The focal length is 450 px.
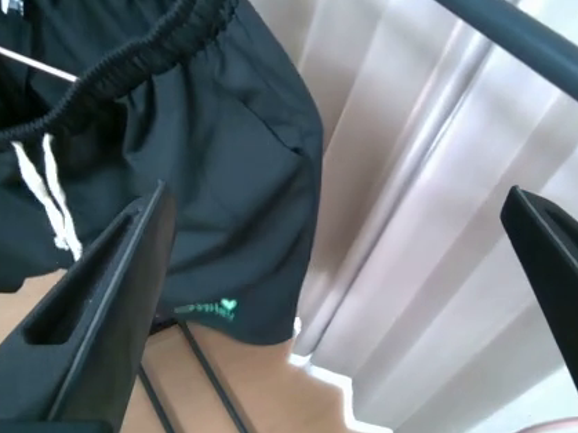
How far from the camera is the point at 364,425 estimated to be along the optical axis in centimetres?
124.8

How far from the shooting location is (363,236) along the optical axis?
39.26 inches

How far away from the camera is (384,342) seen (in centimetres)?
109.4

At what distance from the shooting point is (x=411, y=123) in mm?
804

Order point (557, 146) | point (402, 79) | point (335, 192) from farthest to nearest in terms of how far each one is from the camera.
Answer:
point (335, 192)
point (402, 79)
point (557, 146)

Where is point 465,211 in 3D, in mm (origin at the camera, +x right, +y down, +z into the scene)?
(309, -8, 766)

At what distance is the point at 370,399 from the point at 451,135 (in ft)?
2.607

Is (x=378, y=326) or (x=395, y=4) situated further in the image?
(x=378, y=326)

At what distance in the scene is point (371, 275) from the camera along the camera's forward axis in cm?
102.6

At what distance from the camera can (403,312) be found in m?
0.997

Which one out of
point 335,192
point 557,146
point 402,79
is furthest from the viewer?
point 335,192

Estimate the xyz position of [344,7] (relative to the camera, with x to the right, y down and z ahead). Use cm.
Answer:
(10.1, -38.2, 81.1)

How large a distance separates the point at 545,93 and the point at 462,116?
0.133m

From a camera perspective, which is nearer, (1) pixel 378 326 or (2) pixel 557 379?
(2) pixel 557 379

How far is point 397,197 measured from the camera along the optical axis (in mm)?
888

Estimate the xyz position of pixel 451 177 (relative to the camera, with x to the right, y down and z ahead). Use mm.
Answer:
(283, -68, 762)

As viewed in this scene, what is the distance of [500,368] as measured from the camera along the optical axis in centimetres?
81.1

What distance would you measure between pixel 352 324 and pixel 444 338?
31.6 cm

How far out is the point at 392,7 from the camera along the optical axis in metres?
0.740

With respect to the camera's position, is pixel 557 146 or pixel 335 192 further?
pixel 335 192

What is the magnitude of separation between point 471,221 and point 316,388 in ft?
2.380

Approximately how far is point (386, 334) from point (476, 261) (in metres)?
0.381

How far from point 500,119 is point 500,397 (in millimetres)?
539
